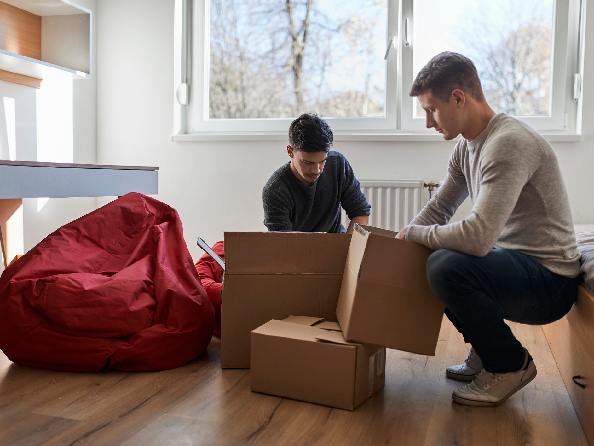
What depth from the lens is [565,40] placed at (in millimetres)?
2531

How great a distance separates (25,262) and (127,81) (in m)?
1.75

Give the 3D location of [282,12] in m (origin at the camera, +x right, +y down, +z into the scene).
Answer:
(-0.08, -1.17, 2.93)

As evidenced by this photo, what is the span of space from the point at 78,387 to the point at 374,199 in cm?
167

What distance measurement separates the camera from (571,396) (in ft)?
4.56

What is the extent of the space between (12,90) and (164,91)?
30.7 inches

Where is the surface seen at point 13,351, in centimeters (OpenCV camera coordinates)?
(-82, 37, 154)

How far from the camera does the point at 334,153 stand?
6.63ft

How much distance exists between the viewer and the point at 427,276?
1.27 metres

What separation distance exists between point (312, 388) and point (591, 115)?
1955mm

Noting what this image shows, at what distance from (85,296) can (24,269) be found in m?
0.22

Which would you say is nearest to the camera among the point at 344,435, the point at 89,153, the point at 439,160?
the point at 344,435

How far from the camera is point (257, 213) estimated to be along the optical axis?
2923 mm

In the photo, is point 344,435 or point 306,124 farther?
point 306,124

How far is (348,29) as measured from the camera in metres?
2.82

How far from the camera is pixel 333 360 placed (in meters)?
1.30

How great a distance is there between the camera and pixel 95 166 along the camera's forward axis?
7.08ft

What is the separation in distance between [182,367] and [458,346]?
0.96 m

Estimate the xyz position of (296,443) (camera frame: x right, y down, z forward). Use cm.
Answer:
(0, 48, 114)

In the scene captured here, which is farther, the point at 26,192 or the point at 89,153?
the point at 89,153

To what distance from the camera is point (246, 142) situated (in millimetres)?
2901

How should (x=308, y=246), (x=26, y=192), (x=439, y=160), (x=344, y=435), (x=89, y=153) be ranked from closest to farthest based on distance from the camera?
(x=344, y=435) < (x=308, y=246) < (x=26, y=192) < (x=439, y=160) < (x=89, y=153)

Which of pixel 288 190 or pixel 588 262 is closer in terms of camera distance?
pixel 588 262
